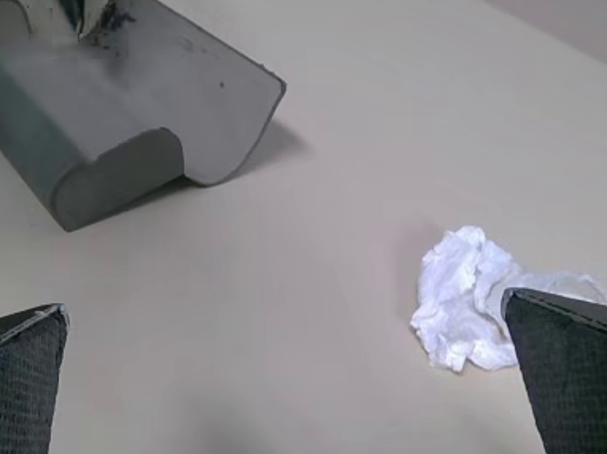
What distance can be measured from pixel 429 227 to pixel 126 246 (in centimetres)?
13.0

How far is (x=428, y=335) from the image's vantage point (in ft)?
0.736

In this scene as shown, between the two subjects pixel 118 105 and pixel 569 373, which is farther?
pixel 118 105

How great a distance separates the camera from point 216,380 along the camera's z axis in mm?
193

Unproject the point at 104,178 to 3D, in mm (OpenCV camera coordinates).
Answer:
(-75, -18, 232)

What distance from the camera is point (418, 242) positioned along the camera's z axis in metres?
0.271

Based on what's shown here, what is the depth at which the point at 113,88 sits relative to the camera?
0.319 m

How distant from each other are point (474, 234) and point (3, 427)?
0.211m

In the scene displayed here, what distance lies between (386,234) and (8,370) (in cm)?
21.2

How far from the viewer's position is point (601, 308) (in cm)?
8.7

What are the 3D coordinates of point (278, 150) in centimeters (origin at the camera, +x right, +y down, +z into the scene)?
(-1.2, -3.6, 30.2)

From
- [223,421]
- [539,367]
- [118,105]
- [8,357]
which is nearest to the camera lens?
[8,357]

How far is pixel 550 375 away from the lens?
9.0 cm

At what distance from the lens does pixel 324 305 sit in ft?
0.757

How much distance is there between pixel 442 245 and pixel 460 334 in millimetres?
37

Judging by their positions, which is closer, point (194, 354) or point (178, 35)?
point (194, 354)

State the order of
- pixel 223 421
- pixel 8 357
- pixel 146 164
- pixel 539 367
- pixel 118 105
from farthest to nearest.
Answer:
1. pixel 118 105
2. pixel 146 164
3. pixel 223 421
4. pixel 539 367
5. pixel 8 357

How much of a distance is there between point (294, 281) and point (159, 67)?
14.1 cm

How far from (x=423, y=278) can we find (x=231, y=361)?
0.262 ft

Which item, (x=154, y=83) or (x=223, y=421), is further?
(x=154, y=83)

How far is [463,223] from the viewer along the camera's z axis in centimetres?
28.7

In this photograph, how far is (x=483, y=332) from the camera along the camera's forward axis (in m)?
0.224

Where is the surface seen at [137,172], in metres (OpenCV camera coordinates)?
(-0.065, -0.022, 0.245)
